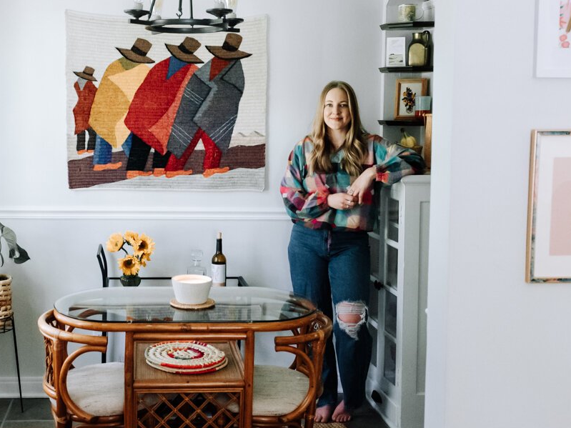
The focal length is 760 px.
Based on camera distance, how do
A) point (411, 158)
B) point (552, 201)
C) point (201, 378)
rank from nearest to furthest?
1. point (552, 201)
2. point (201, 378)
3. point (411, 158)

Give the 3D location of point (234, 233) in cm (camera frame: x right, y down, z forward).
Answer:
(-28, 10, 405)

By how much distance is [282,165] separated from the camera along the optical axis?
4.06 meters

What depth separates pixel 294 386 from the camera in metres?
2.99

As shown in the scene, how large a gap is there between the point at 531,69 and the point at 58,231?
2.75m

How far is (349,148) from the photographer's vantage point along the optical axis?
370 centimetres

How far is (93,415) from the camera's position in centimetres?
272

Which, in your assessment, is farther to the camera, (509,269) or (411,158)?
(411,158)

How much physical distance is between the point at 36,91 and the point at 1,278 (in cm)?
98

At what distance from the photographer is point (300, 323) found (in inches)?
113

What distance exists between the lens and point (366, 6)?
13.4 feet

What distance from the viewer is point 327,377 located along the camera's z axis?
3886 mm

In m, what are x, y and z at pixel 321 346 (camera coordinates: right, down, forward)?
(0.12, 0.48, 2.84)

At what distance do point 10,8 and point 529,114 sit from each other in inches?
113

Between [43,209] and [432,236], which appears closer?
[432,236]

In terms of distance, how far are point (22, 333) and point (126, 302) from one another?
127 cm

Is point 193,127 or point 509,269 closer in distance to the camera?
point 509,269

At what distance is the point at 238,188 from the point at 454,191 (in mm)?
2247

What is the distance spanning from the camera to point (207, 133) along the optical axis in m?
3.96

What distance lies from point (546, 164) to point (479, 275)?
31 centimetres

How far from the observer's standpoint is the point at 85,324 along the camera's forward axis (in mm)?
2706

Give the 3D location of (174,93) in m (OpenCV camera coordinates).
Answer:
(-0.58, -0.63, 3.89)

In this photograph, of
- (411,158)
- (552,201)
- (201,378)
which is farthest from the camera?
(411,158)
